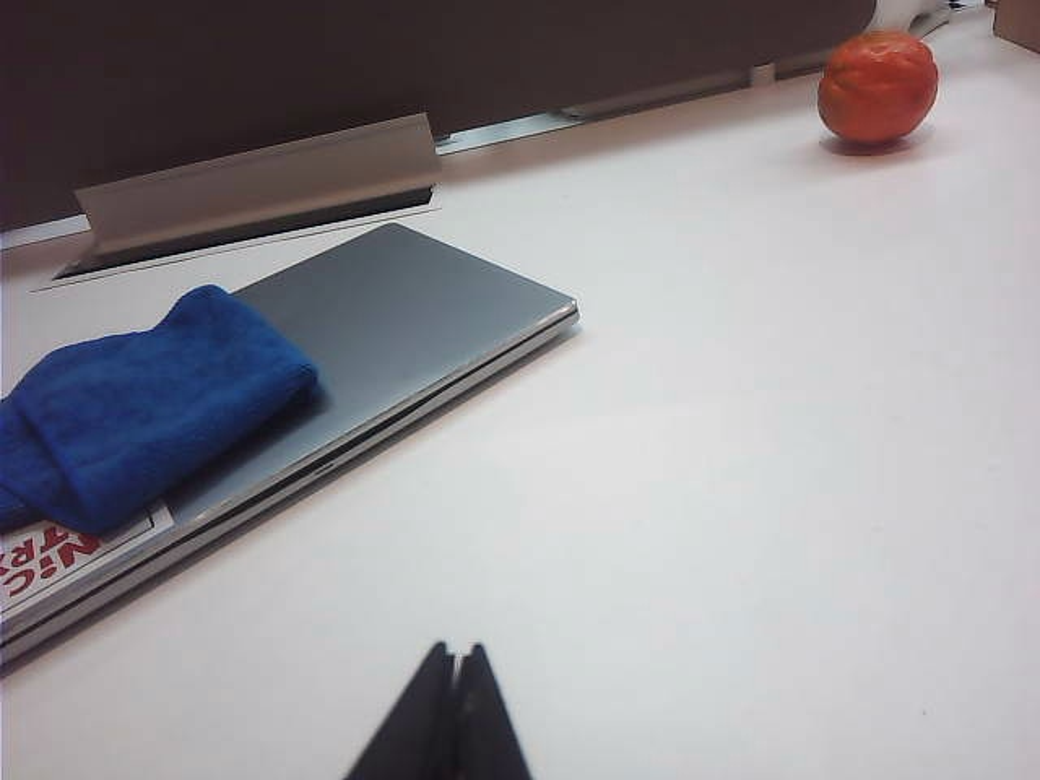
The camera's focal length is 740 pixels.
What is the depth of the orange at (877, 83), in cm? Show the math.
True size ≈ 7.7 cm
Opposite edges: (877, 31), (877, 145)
Apparent size = 145 - 31 = 114 px
Depth = focal length × true size / apparent size = 740 × 7.7 / 114 = 50.0 cm
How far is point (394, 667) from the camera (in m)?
0.261
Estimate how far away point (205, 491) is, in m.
0.337
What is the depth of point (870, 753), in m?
0.205
